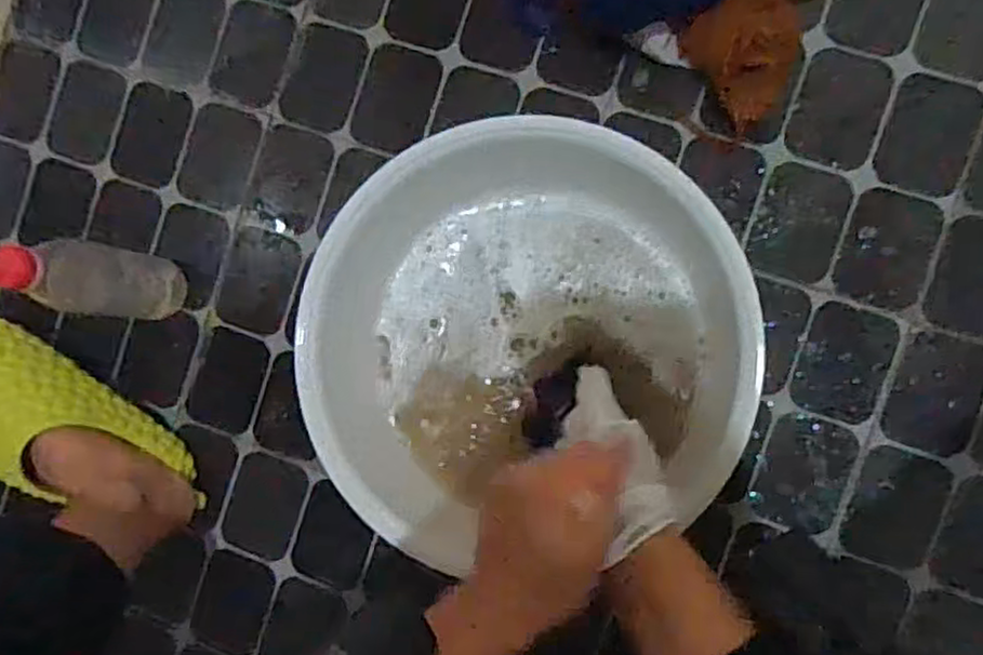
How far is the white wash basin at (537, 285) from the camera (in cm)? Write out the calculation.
Endpoints: (293, 346), (764, 346)
True span ≈ 37.6 cm
Span in the image = 764 − 293 = 471 px
Focal length ≈ 750 px
Depth = focal length × true span ÷ span in the image = 750 × 37.6 ÷ 471 = 59.9 cm
